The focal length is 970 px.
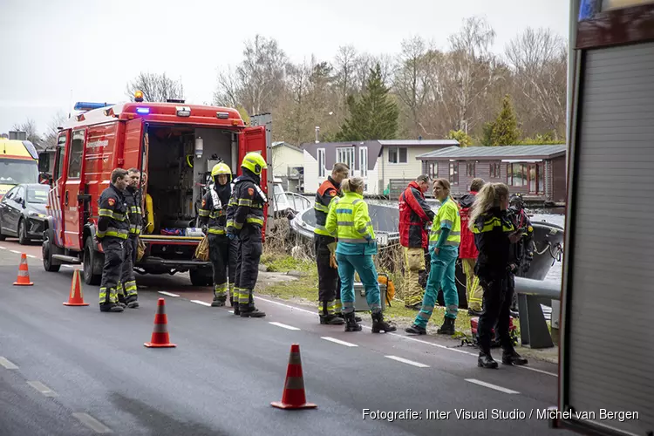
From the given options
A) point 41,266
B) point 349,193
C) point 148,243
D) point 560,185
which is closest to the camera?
point 349,193

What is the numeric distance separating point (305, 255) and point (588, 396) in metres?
17.0

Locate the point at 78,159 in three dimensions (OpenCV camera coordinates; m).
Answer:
(-4.44, -1.05, 17.27)

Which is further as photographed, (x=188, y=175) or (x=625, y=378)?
(x=188, y=175)

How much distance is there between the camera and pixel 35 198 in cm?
2672

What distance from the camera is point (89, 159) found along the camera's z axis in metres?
16.8

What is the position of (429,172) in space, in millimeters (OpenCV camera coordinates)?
(7604, -3398, 71625)

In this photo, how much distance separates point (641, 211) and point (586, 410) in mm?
1148

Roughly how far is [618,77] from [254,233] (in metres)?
8.44

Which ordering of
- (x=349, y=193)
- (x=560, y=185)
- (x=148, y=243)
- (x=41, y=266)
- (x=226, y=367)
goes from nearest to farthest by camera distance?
(x=226, y=367)
(x=349, y=193)
(x=148, y=243)
(x=41, y=266)
(x=560, y=185)

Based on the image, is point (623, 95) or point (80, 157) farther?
point (80, 157)

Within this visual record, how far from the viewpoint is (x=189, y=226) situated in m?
17.2

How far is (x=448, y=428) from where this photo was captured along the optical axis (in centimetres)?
715

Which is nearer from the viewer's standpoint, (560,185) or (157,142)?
(157,142)

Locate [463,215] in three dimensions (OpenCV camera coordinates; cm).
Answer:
(193, -3, 1362)

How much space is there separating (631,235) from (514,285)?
5672 mm

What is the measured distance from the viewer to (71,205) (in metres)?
17.3

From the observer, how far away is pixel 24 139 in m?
36.0

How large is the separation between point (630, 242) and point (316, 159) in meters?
73.8

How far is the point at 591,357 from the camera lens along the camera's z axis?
5234mm

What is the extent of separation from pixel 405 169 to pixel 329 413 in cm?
6887

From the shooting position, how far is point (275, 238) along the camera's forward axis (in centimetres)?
2302

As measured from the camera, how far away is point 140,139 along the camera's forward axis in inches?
592
